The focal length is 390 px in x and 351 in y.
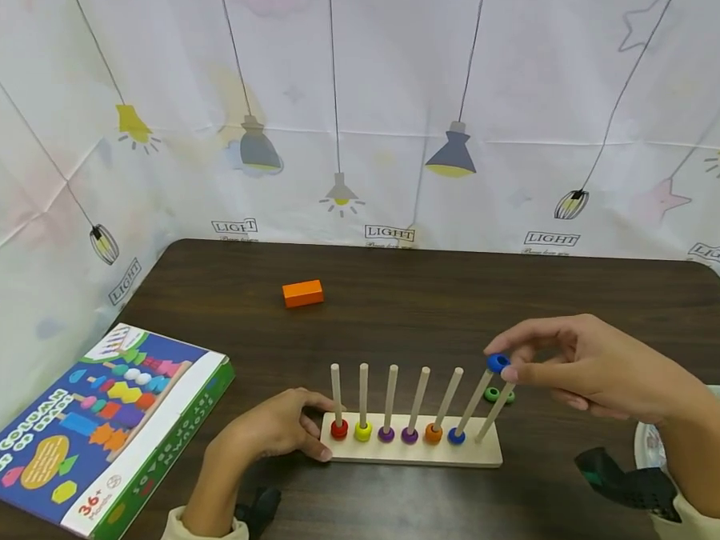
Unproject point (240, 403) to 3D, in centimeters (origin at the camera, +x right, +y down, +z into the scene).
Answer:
(-16.1, 20.1, 53.6)

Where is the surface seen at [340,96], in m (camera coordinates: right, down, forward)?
(-0.027, -0.261, 0.537)

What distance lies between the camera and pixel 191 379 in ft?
1.573

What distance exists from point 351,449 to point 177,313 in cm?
36.8

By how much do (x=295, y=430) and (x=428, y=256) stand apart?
492mm

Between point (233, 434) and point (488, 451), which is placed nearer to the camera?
point (233, 434)

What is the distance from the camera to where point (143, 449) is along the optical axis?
421 mm

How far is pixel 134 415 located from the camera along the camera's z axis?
45.2 centimetres

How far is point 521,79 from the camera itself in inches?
19.09

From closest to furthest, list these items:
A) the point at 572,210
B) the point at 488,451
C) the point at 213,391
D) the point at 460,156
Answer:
1. the point at 488,451
2. the point at 213,391
3. the point at 460,156
4. the point at 572,210

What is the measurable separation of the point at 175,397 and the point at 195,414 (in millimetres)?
37

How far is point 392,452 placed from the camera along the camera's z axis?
1.476 feet

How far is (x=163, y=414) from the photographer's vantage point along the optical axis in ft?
1.474

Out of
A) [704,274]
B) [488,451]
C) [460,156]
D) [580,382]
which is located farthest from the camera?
[704,274]

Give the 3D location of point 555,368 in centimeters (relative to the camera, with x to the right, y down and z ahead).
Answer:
(14.4, 8.0, 28.5)

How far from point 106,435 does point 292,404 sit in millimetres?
209

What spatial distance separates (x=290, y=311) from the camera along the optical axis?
2.079 feet

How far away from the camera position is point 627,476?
0.291 m

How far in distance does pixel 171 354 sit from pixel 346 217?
14.58 inches

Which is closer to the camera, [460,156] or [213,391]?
[213,391]

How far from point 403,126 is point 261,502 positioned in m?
0.539

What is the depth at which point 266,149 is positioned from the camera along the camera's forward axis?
2.050 feet

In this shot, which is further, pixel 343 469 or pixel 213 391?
pixel 213 391
